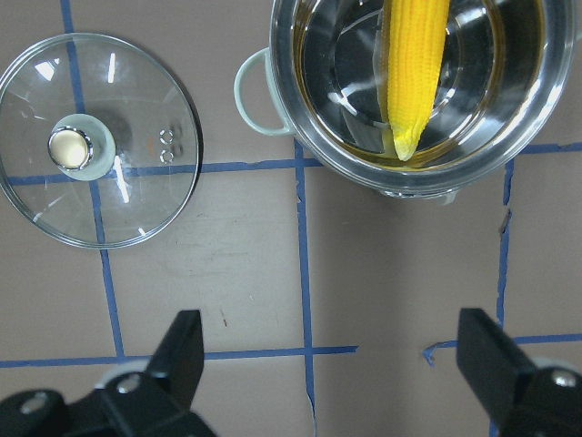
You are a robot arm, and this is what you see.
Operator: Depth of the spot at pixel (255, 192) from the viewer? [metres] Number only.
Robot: 0.490
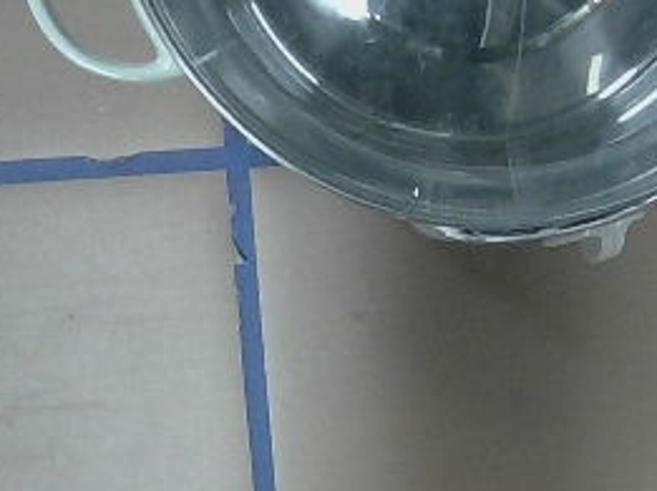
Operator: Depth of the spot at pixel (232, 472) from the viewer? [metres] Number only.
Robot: 0.523
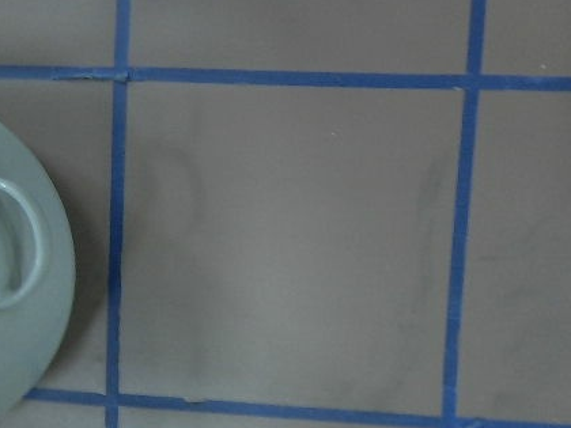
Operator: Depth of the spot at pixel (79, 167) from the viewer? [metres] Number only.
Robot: 0.453
